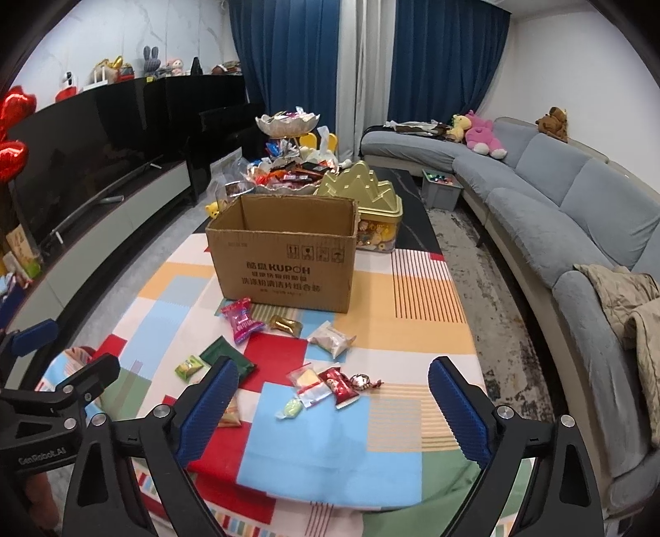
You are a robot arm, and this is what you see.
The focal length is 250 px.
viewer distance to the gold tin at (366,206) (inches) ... 21
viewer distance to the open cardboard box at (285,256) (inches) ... 14
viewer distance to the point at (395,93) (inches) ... 81
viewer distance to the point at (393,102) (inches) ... 84
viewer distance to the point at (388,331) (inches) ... 16
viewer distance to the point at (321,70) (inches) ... 76
